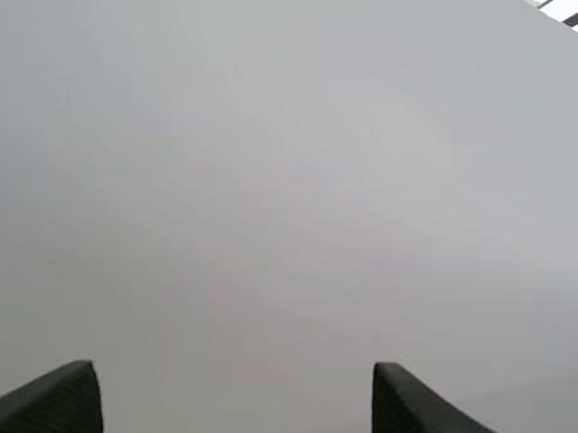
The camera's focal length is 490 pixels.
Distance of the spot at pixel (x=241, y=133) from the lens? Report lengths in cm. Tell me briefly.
That's 36.4 cm.

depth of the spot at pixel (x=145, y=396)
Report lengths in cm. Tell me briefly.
Around 37.4 cm.

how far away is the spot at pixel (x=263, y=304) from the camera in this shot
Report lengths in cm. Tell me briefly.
Maybe 37.2 cm.

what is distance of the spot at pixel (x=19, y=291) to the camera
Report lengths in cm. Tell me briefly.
The camera is 36.5 cm from the spot at pixel (x=19, y=291).

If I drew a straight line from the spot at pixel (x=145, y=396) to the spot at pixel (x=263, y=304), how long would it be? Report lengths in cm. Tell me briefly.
I'd say 11.8 cm.

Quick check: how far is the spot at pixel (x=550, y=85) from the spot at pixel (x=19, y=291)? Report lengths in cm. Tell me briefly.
Just about 42.6 cm.

